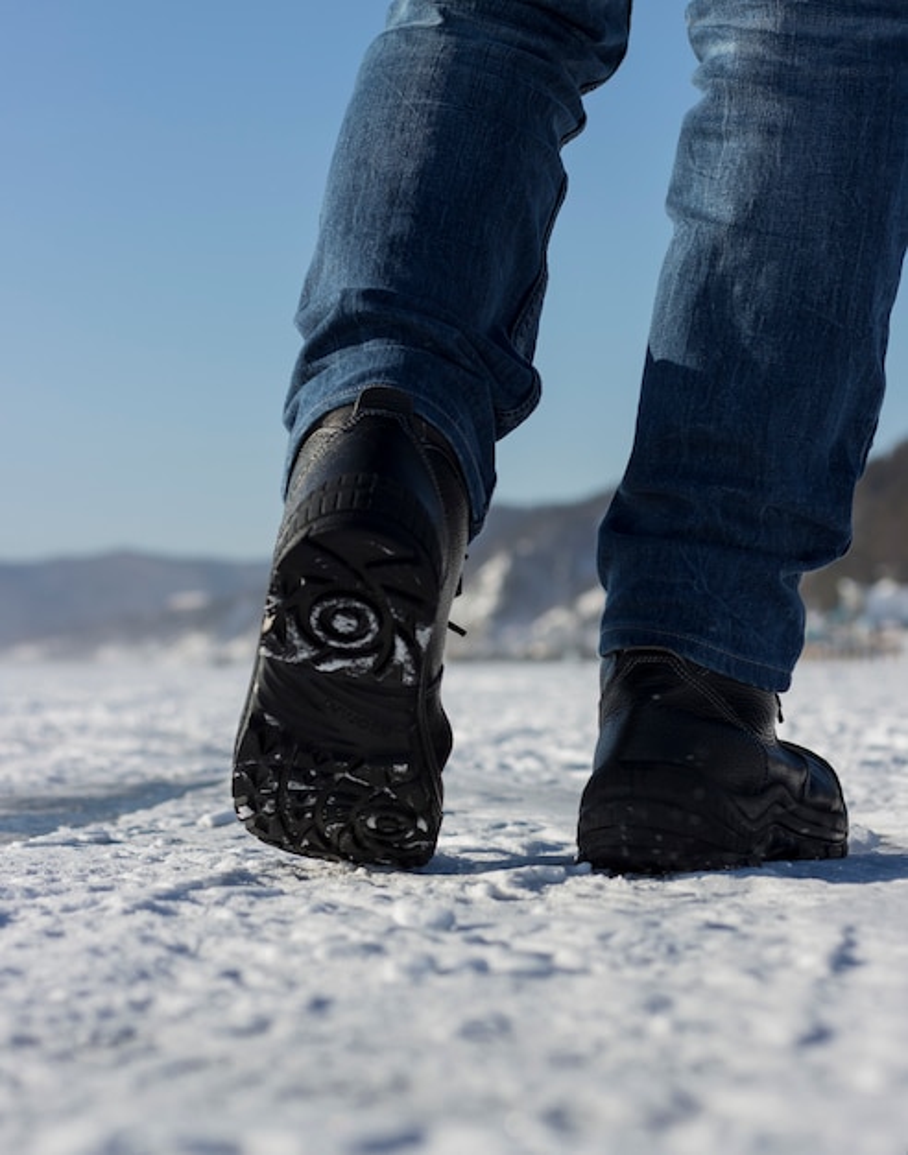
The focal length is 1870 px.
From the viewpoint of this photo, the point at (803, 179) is 1116 millimetres away.
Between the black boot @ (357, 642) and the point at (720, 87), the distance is 426 millimetres.
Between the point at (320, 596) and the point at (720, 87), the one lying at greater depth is the point at (720, 87).
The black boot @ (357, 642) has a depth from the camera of 991 millimetres.
